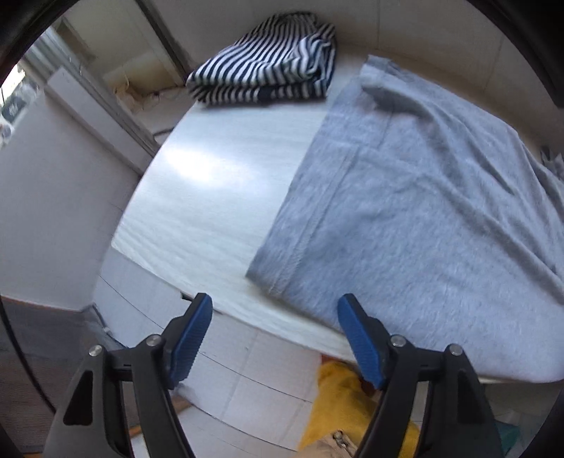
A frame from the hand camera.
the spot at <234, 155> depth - 18.7 centimetres.
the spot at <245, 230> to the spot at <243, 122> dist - 12.5 centimetres.
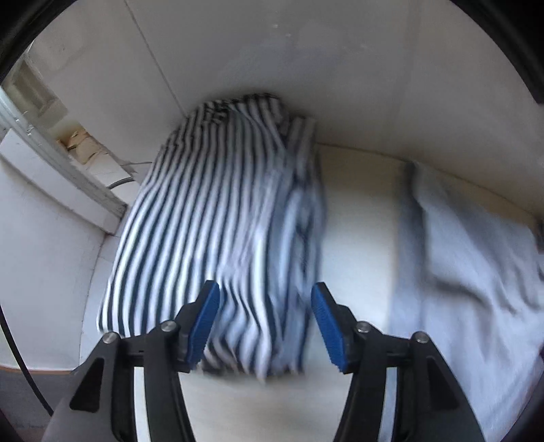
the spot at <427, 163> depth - 16.6 centimetres.
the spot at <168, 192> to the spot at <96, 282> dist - 143.1 centimetres.
